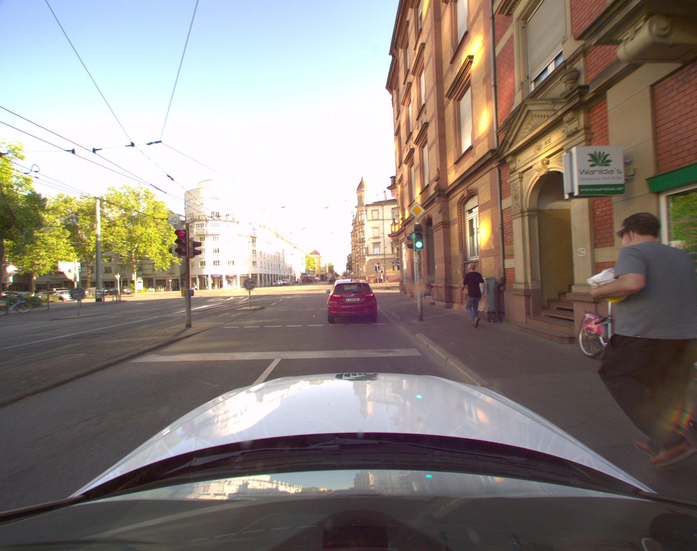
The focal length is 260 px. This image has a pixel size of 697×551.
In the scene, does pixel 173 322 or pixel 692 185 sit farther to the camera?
pixel 173 322

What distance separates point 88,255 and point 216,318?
68.3 metres

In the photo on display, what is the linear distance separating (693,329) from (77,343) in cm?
1033

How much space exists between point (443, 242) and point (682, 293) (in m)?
9.15

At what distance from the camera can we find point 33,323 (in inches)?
436

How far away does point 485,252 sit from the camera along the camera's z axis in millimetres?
8160

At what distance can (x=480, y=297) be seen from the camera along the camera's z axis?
7.05m

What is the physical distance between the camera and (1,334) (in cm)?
802

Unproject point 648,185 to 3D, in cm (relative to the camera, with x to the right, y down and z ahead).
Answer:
(403, -119, 357)

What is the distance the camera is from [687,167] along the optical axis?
3147 millimetres

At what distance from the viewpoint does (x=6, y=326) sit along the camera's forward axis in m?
10.4

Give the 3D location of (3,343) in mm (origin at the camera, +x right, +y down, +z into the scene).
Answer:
(-8893, 1738, 6624)

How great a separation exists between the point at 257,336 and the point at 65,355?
3.67 meters

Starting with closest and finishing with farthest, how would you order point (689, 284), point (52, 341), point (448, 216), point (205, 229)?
point (689, 284), point (52, 341), point (448, 216), point (205, 229)

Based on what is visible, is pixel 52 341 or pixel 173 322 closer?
pixel 52 341

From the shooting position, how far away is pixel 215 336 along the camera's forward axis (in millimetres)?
7092

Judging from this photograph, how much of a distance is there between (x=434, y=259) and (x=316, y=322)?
6.13 m

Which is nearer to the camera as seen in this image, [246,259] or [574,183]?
[574,183]

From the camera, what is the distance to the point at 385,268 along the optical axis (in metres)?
58.6

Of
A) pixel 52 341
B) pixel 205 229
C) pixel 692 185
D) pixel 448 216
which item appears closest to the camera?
pixel 692 185

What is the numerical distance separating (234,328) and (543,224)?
9.01 m

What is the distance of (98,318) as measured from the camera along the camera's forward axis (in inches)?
438

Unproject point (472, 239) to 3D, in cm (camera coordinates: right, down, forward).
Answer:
(446, -128, 975)
